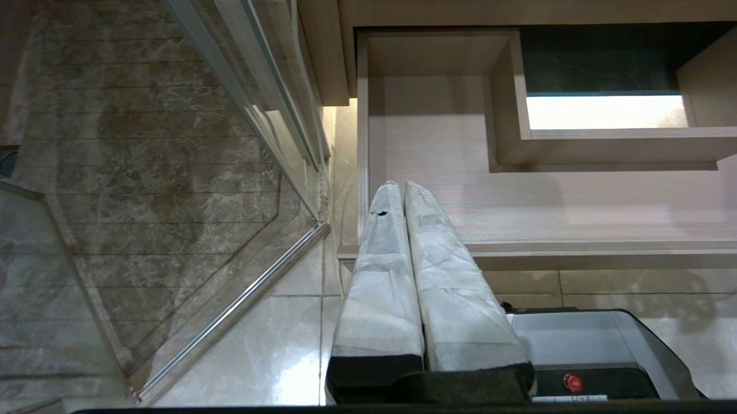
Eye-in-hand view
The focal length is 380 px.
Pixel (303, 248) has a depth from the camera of 88.1 centimetres.
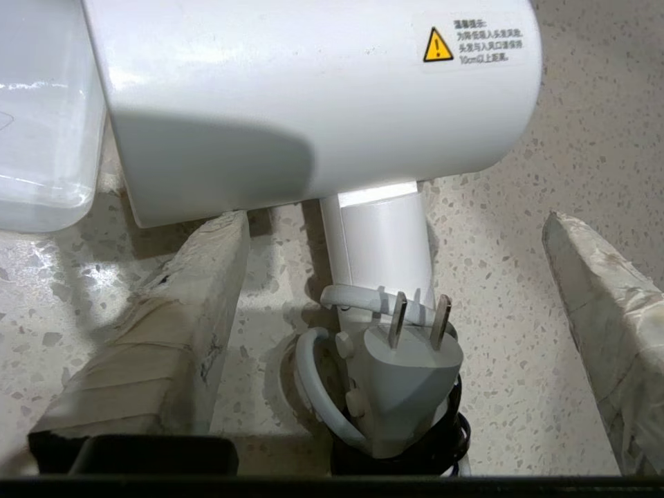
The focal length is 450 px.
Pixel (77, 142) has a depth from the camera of 13.6 centimetres.
